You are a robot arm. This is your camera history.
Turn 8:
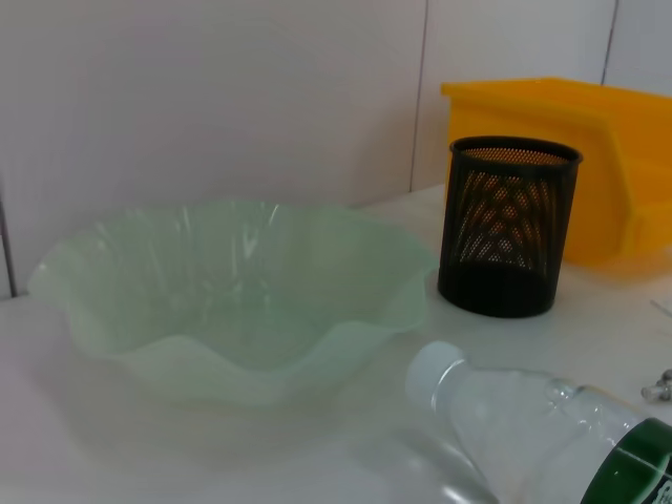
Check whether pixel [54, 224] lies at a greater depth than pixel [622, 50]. nope
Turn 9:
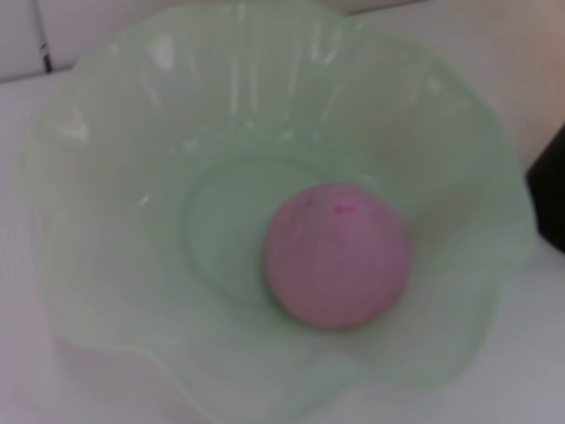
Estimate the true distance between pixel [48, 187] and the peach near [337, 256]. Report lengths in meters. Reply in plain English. Around 0.119 metres.
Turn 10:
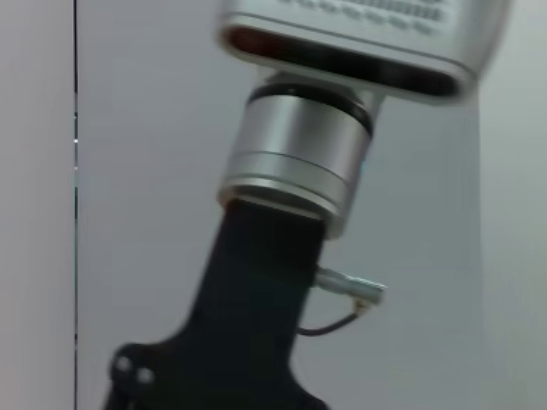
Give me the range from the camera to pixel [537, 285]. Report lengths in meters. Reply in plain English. Its depth is about 2.265 metres.
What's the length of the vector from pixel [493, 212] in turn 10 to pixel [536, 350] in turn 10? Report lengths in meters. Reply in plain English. Close to 0.360 metres.
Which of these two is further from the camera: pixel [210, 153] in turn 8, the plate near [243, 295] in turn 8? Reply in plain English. Pixel [210, 153] in turn 8, by depth.
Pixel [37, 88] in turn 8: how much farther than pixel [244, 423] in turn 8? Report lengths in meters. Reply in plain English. Something like 0.083 metres.
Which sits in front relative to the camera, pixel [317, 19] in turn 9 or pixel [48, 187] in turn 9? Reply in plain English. Pixel [48, 187] in turn 9 is closer to the camera.
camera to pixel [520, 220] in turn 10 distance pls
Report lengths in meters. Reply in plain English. Maybe 2.279 metres.
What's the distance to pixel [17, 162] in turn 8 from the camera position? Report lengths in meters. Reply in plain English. Depth: 0.397 metres.
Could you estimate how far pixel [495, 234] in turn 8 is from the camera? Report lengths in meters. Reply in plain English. Looks like 0.400 metres.
